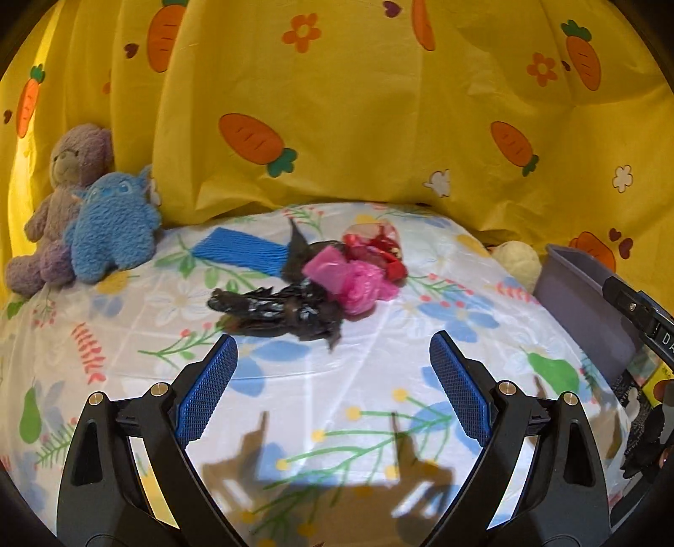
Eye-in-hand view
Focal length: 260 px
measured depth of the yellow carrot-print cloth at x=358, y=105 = 35 centimetres
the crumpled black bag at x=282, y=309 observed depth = 24 centimetres
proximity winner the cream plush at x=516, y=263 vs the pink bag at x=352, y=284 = the pink bag
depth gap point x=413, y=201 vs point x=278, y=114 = 8 centimetres
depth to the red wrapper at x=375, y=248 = 29 centimetres
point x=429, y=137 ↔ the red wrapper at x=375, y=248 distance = 23 centimetres
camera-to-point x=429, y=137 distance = 36 centimetres
